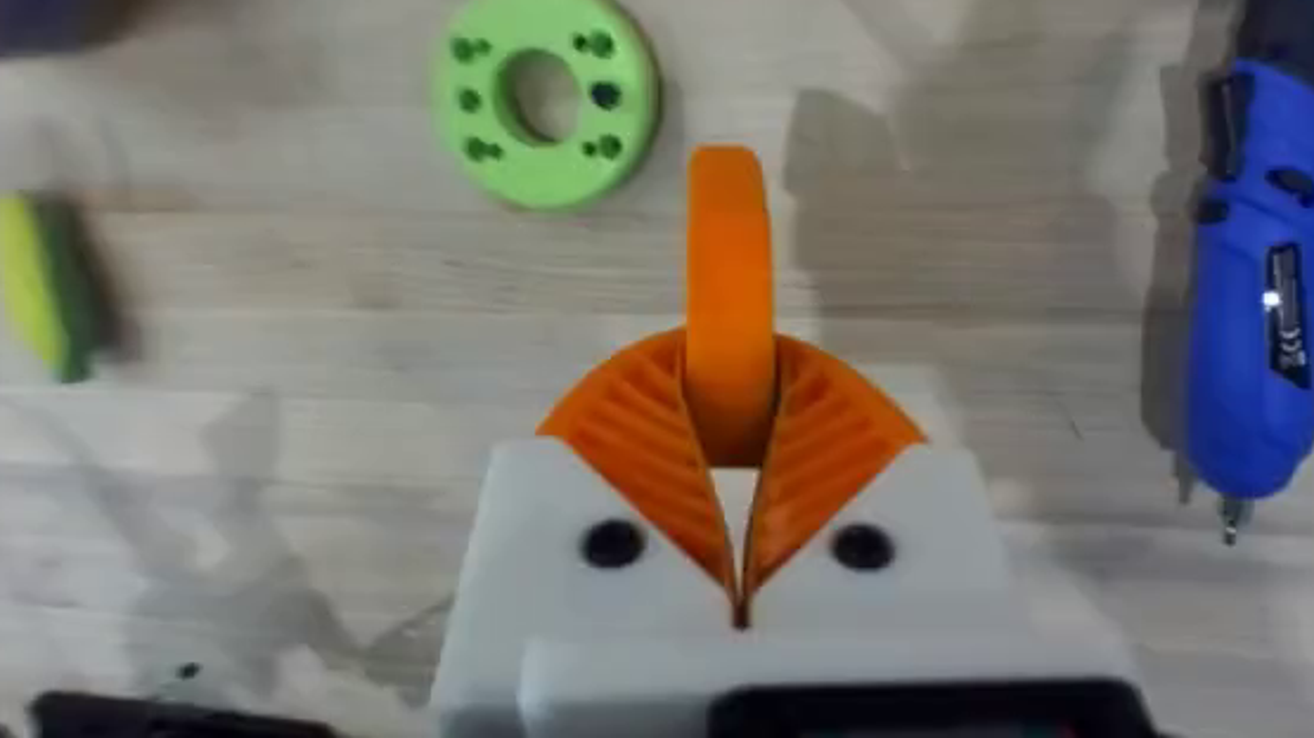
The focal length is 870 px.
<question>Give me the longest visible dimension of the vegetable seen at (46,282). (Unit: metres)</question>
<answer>Best guess, 0.092 m.</answer>
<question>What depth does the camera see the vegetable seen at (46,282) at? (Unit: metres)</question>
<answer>The camera is 0.404 m from the vegetable seen at (46,282).</answer>
